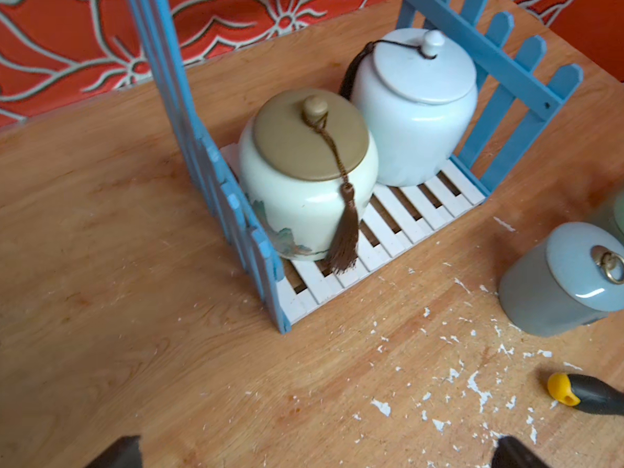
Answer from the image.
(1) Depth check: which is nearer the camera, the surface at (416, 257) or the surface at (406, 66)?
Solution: The closer one is the surface at (406, 66).
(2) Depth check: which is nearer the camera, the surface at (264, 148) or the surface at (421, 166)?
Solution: The closer one is the surface at (264, 148).
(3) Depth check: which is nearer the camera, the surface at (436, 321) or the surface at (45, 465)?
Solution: The closer one is the surface at (45, 465).
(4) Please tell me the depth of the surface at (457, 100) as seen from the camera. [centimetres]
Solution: That's 32.5cm.
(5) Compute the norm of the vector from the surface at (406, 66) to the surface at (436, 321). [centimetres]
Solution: About 23.1cm apart.
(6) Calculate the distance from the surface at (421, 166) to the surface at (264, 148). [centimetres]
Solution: approx 17.8cm
